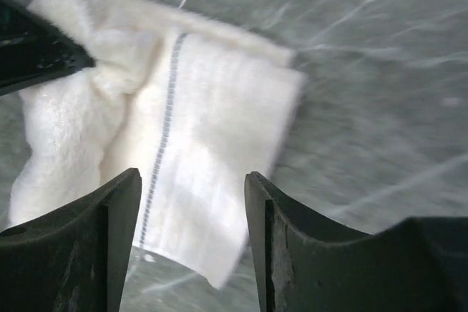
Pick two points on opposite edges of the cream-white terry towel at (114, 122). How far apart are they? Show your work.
Actual size ≈ 15.5 cm
Opposite edges: (21, 93), (269, 171)
Size in the image = √((269 − 21)² + (171 − 93)²) = 260 px
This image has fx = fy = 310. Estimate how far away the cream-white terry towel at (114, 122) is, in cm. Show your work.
Distance from the camera = focal length × actual size ÷ size in the image = 310 × 15.5 ÷ 260 = 18.5 cm
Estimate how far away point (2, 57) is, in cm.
15.1
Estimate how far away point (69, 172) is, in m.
0.182
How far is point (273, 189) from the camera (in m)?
0.111
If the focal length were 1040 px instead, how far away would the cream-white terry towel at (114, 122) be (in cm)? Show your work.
Distance from the camera = focal length × actual size ÷ size in the image = 1040 × 15.5 ÷ 260 = 62.0 cm
